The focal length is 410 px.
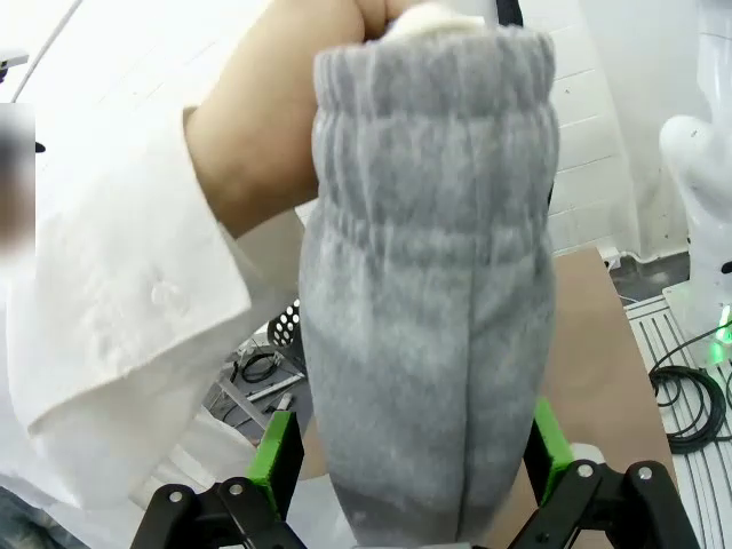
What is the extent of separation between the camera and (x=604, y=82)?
1323 mm

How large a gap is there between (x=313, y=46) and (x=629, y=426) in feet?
1.851

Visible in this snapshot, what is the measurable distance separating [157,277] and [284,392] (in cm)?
232.2

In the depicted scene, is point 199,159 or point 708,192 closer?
point 199,159

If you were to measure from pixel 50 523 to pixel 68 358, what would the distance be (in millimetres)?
2106

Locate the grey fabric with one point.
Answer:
(423, 332)

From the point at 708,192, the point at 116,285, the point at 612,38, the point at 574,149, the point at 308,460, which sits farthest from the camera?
the point at 574,149

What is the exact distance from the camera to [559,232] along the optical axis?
1.768 m

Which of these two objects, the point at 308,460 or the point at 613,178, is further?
the point at 613,178

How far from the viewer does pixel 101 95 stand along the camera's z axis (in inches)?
69.19

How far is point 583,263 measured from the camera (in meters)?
0.746

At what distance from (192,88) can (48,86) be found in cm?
110.2

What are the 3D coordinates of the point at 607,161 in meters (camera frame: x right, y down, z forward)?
(1.042, -0.503, 1.506)

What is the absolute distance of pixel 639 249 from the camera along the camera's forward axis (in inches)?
65.09

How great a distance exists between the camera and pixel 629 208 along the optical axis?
5.215 feet

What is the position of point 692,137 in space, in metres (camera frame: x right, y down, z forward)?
(0.506, -0.219, 0.465)

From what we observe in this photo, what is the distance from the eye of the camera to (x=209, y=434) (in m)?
0.614

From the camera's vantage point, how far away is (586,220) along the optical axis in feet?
5.549
